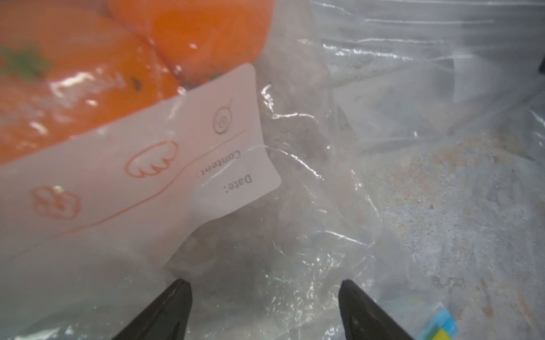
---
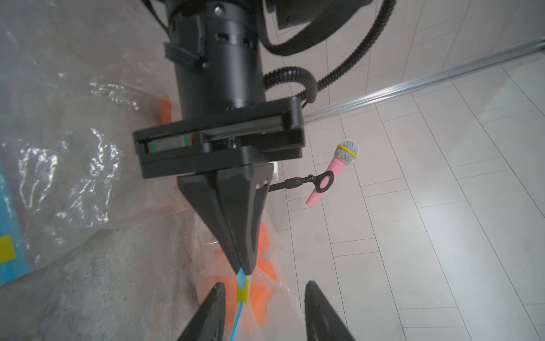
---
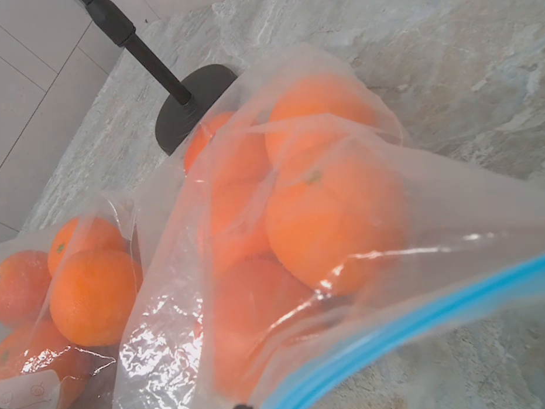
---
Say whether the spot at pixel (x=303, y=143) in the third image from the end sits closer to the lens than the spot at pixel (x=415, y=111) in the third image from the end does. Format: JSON {"estimate": true}
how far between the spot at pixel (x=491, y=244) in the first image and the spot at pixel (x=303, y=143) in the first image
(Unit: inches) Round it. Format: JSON {"estimate_in": 7}
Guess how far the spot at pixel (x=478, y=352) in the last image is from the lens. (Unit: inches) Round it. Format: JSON {"estimate_in": 9}
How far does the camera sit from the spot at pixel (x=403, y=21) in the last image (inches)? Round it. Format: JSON {"estimate_in": 14}
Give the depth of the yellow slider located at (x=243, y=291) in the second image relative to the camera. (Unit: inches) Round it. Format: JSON {"estimate_in": 6}
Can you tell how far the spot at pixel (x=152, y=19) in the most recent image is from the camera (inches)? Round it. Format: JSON {"estimate_in": 27}
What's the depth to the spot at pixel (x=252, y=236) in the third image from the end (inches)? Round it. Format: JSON {"estimate_in": 5}
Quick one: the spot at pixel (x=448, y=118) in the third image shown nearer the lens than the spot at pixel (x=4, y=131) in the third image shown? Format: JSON {"estimate": true}
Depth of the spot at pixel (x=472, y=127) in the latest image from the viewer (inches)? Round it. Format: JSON {"estimate_in": 11}
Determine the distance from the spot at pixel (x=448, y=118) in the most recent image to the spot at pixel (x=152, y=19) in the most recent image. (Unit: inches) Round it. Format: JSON {"estimate_in": 22}
